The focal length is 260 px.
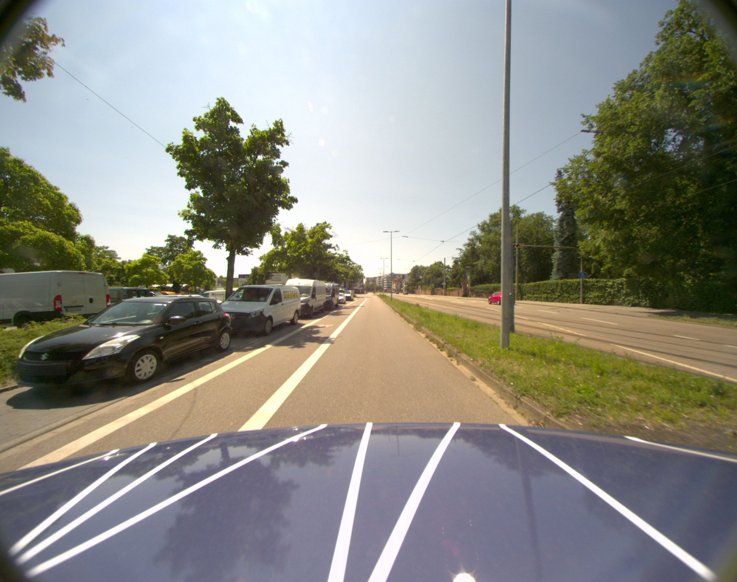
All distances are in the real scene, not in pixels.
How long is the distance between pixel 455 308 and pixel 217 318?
21955 mm

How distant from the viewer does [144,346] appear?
458 cm

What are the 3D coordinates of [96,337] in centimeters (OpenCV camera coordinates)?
(-481, 76, 455)

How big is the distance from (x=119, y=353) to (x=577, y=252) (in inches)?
1451

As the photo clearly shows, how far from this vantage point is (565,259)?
29.2 m

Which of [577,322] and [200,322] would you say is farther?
[577,322]

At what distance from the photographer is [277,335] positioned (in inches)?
410

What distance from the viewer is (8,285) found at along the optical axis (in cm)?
1018

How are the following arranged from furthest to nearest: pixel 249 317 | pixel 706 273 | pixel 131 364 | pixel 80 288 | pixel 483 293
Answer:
pixel 483 293
pixel 706 273
pixel 80 288
pixel 249 317
pixel 131 364

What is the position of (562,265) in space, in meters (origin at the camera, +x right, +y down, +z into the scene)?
(21.91, -3.18, 29.41)

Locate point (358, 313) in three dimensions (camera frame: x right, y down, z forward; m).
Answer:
(-0.88, 1.48, 19.88)

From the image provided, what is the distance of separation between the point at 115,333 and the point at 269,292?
578 cm

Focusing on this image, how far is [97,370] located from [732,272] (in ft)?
81.0

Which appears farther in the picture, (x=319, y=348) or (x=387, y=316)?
(x=387, y=316)

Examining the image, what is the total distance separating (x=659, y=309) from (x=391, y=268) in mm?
25966

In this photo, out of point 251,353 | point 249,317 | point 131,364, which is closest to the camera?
point 131,364

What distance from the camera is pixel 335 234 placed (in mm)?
29315

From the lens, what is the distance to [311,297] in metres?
16.1

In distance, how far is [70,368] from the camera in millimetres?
3872

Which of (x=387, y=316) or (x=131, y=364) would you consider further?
(x=387, y=316)

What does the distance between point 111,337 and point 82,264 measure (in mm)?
25573

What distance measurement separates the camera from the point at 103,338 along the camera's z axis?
440 cm

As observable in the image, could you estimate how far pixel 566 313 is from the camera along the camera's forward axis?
18723 mm
